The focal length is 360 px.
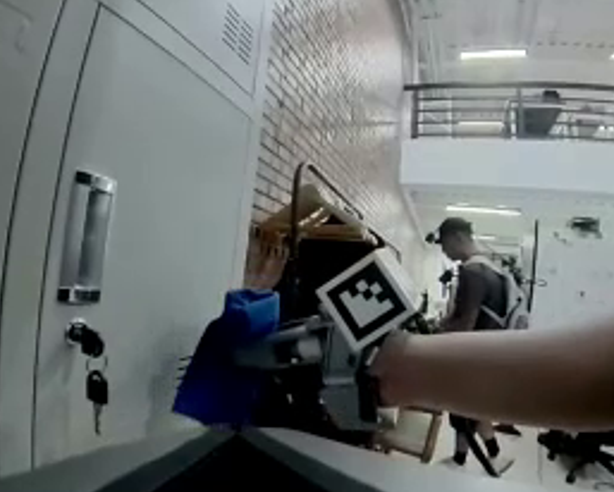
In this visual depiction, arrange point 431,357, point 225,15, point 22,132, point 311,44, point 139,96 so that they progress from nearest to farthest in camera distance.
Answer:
1. point 22,132
2. point 139,96
3. point 431,357
4. point 225,15
5. point 311,44

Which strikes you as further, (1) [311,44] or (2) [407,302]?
(1) [311,44]

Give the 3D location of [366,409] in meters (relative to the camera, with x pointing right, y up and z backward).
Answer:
(0.061, -0.155, -0.330)

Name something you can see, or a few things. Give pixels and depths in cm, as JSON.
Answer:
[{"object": "key", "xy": [94, 395], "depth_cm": 25.3}]

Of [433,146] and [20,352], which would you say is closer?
[20,352]

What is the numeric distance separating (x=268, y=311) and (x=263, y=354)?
43mm

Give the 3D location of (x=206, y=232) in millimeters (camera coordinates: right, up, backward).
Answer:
(-114, 16, -402)

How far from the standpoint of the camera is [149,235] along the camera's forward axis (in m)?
0.315

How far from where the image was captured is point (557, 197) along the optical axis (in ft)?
14.350

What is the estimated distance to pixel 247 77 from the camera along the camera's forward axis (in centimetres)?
50.0

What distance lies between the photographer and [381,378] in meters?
0.328

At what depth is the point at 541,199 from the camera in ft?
14.846

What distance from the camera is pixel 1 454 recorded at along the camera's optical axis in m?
0.176

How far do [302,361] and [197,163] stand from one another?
0.783 feet

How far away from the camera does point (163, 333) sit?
0.342 meters

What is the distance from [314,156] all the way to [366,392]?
1853mm

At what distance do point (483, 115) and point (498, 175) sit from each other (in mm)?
1071

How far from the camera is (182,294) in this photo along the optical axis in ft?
1.207
